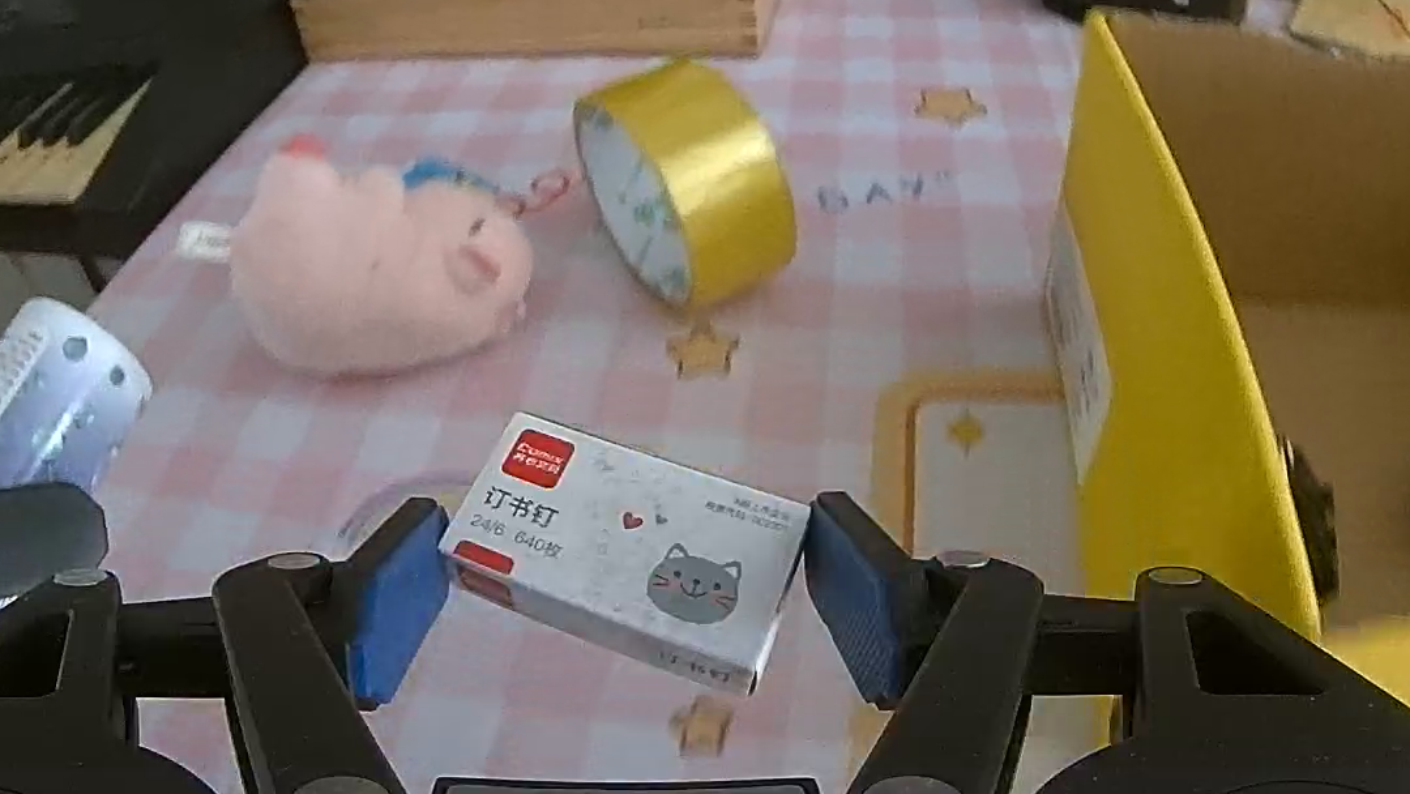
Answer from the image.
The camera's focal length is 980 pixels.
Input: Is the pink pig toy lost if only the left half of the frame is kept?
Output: no
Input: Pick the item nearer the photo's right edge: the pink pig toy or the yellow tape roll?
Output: the yellow tape roll
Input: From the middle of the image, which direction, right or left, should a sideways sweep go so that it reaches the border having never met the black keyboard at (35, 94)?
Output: right
